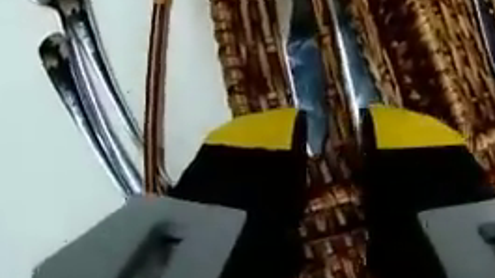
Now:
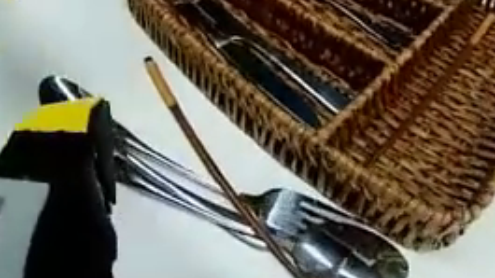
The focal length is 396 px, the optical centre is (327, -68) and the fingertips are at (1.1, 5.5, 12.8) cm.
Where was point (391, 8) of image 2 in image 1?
out of view
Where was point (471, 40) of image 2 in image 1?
out of view
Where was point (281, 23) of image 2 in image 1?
out of view
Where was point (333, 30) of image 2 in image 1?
[425, 17]
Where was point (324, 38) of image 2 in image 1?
[407, 25]
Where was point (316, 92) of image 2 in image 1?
[353, 87]
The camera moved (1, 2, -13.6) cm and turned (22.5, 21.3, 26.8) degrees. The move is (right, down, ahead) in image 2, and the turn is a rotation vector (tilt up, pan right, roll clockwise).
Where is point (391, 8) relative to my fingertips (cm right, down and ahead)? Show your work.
In image 1: out of view, so can't triangulate
Depth ≈ 35.4 cm
Right of the camera ≈ 5.9 cm
Down from the camera ≈ 7.0 cm
Offset = (right, down, depth) - fingertips = (5.9, 7.0, 35.4) - (1.1, 5.5, 12.8) = (4.8, 1.5, 22.6) cm
Would the fingertips close on that exact spot? no
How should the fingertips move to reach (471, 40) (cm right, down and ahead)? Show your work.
In image 1: out of view, so can't triangulate
Depth ≈ 32.8 cm
Right of the camera ≈ 12.9 cm
Down from the camera ≈ 9.7 cm
Offset = (right, down, depth) - fingertips = (12.9, 9.7, 32.8) - (1.1, 5.5, 12.8) = (11.8, 4.2, 20.0) cm
Would the fingertips close on that exact spot? no
